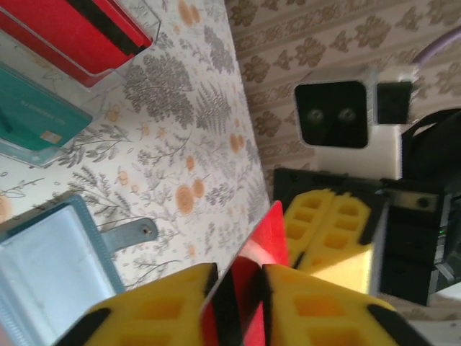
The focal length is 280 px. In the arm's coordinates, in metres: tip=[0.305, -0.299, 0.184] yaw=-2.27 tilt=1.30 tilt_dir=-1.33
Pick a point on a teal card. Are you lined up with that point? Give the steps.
Teal card: pixel (32, 119)
Spot straight below the gripper: left of the image
Gap right in the image ≈ -0.017 m (measured parallel to the ground, though from here the point appears right of the landing spot)
Gap up in the image ≈ 0.096 m
Image right, in the arm's axes = (cos(yaw), sin(yaw)) = (cos(-2.27), sin(-2.27)) = (-0.644, -0.765)
Image up, in the arm's axes = (-sin(yaw), cos(yaw)) = (0.765, -0.644)
Move = gap right × image right + gap up × image up = -0.017 × (-0.644, -0.765) + 0.096 × (0.765, -0.644) = (0.084, -0.049) m
Target = tip + move = (0.305, -0.299) + (0.084, -0.049) = (0.389, -0.348) m
Length of the move = √(0.084² + (-0.049)²) = 0.097 m
Lined up (within 0.02 m)? 0.097 ≥ 0.02, so no
